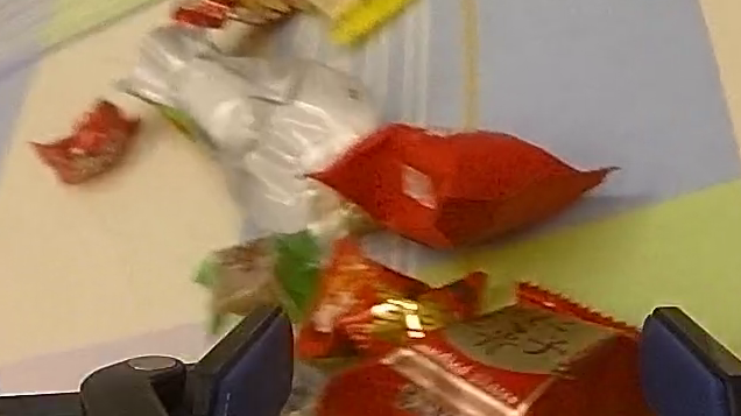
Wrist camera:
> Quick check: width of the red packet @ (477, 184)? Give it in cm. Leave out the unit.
2.6
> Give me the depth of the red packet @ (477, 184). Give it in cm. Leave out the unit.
19.5
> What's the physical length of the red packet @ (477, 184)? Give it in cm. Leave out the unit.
6.5
